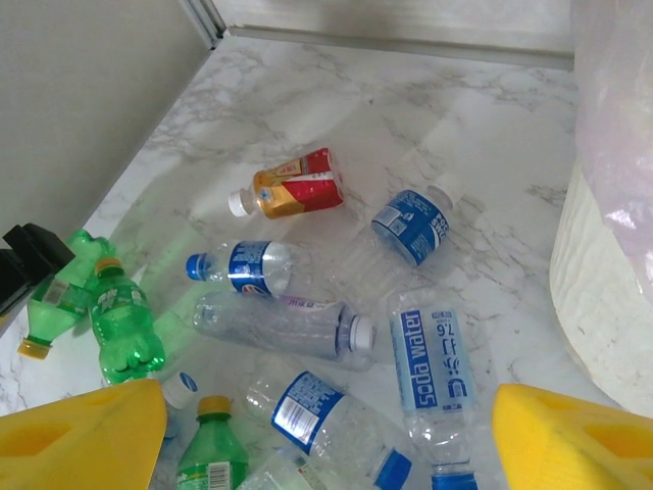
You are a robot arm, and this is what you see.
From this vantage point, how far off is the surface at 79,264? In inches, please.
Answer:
19.6
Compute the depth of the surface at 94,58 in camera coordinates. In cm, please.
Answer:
60.1
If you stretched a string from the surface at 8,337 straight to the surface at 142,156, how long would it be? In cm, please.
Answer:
31.1
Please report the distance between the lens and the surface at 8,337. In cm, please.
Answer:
53.8
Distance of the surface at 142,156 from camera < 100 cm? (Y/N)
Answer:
Y
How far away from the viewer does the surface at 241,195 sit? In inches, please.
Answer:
18.3
